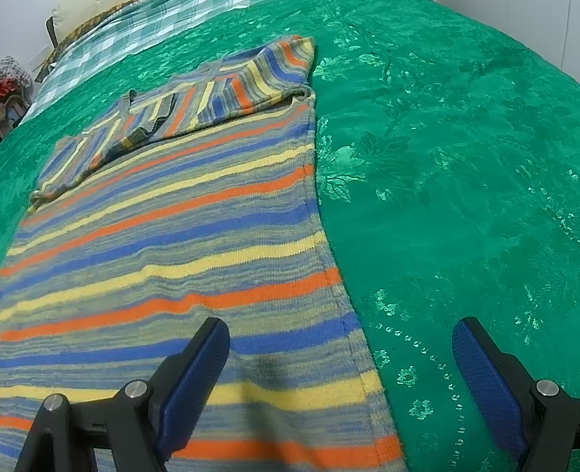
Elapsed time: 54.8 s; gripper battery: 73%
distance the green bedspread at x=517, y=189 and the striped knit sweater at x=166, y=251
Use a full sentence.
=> The green bedspread at x=517, y=189 and the striped knit sweater at x=166, y=251 are 21.6 cm apart.
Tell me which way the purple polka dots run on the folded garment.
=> It has stripes, not polka dots.
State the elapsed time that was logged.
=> 54.8 s
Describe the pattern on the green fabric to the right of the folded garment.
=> It has scattered pale leaf or flower-like motifs on a green background.
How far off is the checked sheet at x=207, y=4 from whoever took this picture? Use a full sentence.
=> From the lens, the checked sheet at x=207, y=4 is about 110.4 cm away.
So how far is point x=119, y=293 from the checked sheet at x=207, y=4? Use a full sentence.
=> A straight line from point x=119, y=293 to the checked sheet at x=207, y=4 would be 140.0 cm long.
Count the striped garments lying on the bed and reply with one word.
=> One
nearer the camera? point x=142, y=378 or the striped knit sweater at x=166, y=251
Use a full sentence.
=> Of point x=142, y=378 and the striped knit sweater at x=166, y=251, nearest the camera position is point x=142, y=378.
